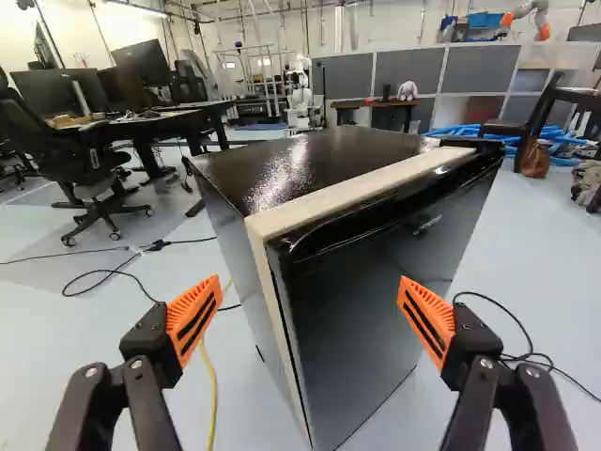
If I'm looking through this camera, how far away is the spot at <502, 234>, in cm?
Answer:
approx. 152.2 cm
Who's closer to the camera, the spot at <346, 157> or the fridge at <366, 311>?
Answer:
the fridge at <366, 311>
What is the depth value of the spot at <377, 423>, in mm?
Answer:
approx. 715 mm
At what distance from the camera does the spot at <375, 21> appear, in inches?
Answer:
approx. 219.1 in
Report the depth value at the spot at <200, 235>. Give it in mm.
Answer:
approx. 1747 mm
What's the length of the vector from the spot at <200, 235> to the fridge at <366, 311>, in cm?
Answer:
approx. 168.7 cm
